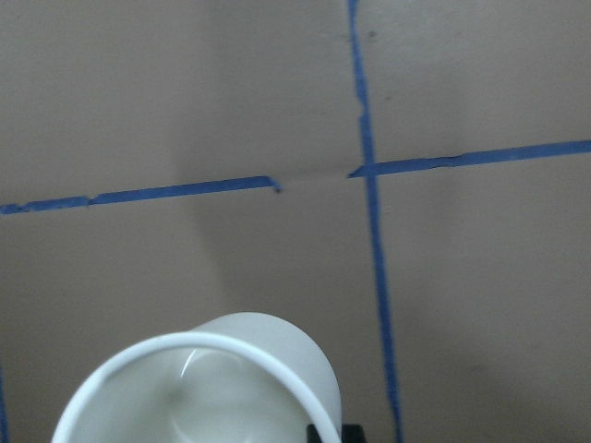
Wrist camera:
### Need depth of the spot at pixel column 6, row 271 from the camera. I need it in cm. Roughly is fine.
43 cm.

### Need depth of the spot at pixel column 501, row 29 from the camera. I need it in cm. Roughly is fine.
34 cm.

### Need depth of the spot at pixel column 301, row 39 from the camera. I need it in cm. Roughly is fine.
37 cm.

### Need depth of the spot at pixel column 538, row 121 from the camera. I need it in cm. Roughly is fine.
33 cm.

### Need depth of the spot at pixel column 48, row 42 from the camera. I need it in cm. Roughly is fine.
41 cm.

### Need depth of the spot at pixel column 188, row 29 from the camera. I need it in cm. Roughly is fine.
38 cm.

